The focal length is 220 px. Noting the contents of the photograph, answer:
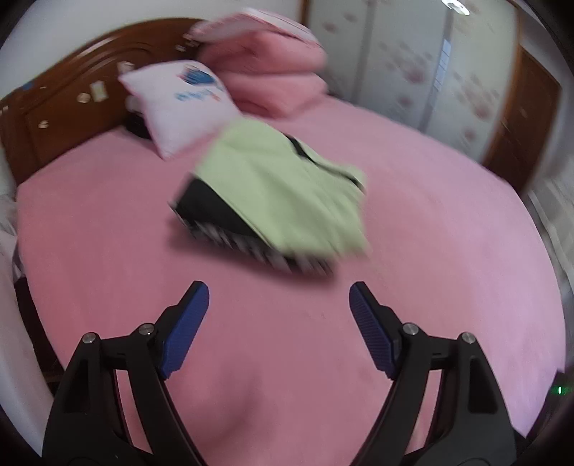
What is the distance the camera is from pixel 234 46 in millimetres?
759

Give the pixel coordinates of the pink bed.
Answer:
(323, 357)

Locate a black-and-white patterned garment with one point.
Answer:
[252,247]

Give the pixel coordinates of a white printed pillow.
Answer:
(183, 103)

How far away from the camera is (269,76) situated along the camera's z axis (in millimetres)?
898

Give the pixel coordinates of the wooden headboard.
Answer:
[54, 115]
